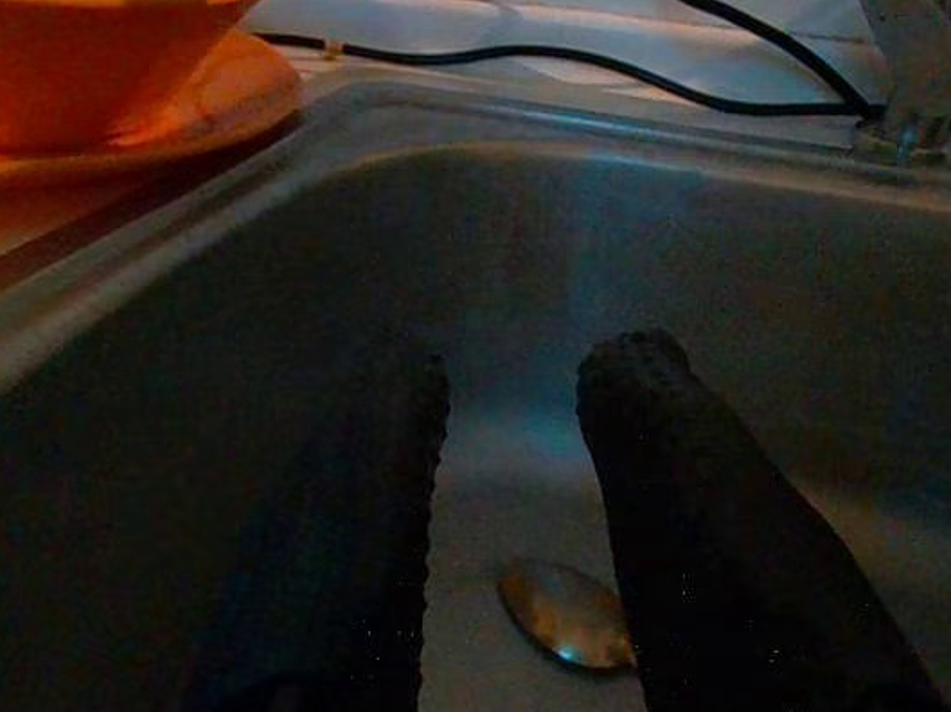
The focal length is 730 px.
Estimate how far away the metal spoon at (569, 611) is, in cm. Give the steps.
Physical size ≈ 3.9 cm
Opposite edges: (548, 654), (588, 574)
Size in pixels = √((588 − 548)² + (654 − 574)²) = 89 px
Depth = focal length × physical size ÷ size in pixels = 730 × 3.9 ÷ 89 = 32.0 cm
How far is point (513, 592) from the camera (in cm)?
31.3
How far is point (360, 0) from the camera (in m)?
0.417
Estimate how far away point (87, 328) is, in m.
0.182
